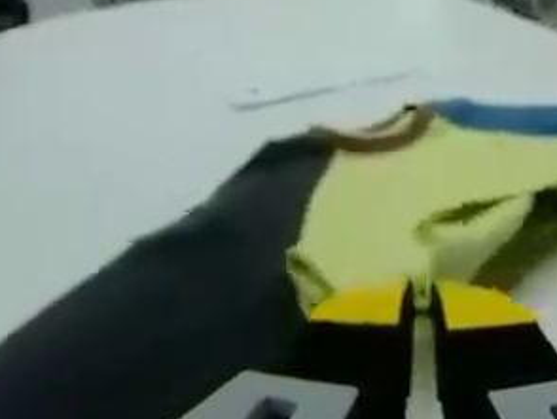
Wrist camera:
Q1. Depth order question: does the spot at pixel (467, 105) come after the spot at pixel (360, 207) going away from the camera? True or false?
A1. True

Q2. Who's farther from the camera here, the spot at pixel (285, 61) or the spot at pixel (309, 162)?
A2. spot at pixel (285, 61)

Q3. What's the depth to the yellow-bodied garment at (449, 188) (inches)? Digits only.
A3. 11.8

Q4. Estimate depth: the spot at pixel (359, 99). I need it in inches. Digits only.
A4. 17.1

Q5. Camera distance of the spot at pixel (400, 118) (inches)? Digits only.
A5. 15.1

Q6. Is the spot at pixel (544, 294) less than 19 in out from the lens? True or false?
A6. True

